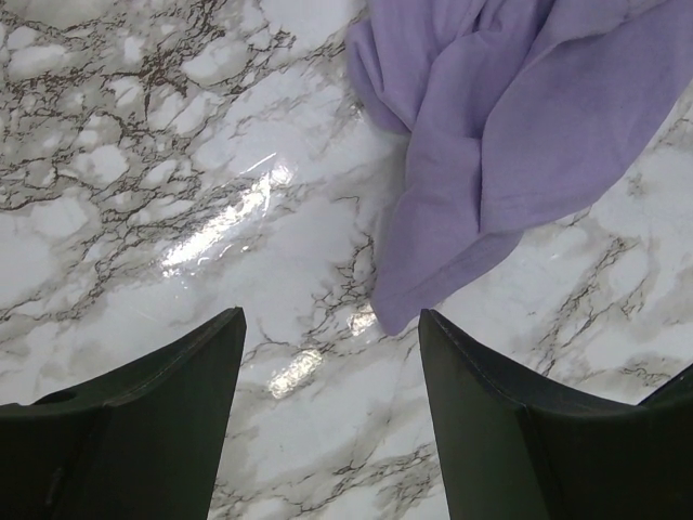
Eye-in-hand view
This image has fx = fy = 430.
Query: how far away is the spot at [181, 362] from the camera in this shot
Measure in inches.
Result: 3.8 inches
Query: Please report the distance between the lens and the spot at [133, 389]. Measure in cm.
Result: 8.0 centimetres
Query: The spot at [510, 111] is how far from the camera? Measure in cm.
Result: 23.4 centimetres
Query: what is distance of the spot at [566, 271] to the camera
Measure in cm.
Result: 29.4 centimetres
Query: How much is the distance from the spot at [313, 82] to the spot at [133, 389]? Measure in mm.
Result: 227 millimetres
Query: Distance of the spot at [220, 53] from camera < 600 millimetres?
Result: Yep
